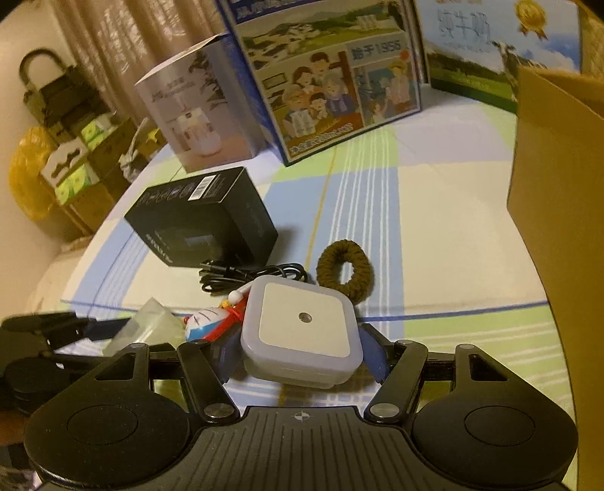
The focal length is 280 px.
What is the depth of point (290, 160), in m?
0.331
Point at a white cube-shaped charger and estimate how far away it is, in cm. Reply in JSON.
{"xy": [301, 329], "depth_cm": 12.2}
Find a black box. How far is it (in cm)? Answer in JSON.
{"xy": [212, 215], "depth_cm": 19.8}
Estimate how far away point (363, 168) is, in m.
0.289
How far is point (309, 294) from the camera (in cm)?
14.1
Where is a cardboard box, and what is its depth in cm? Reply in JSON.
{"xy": [193, 96], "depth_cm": 30.9}
